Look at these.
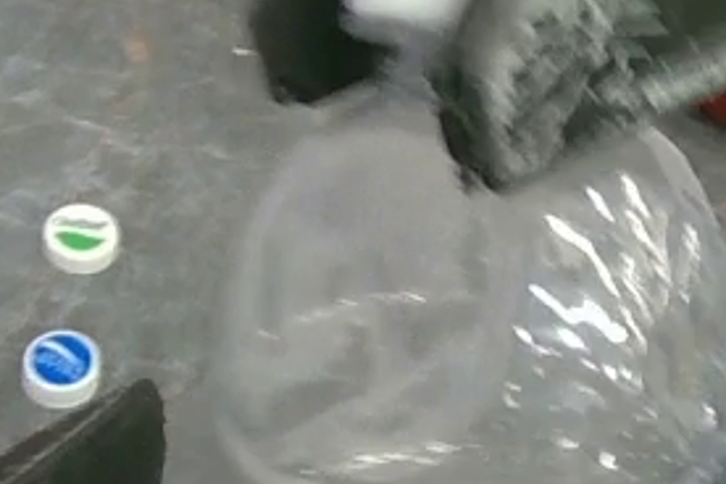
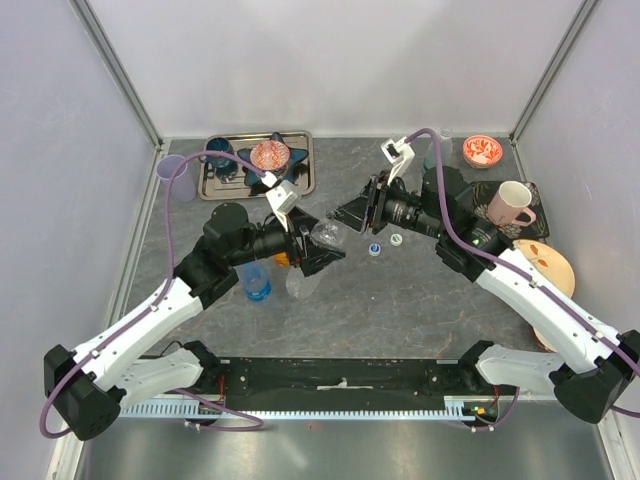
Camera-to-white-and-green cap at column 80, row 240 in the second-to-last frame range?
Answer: About 18 inches
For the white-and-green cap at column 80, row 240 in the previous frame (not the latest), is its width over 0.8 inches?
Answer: Yes
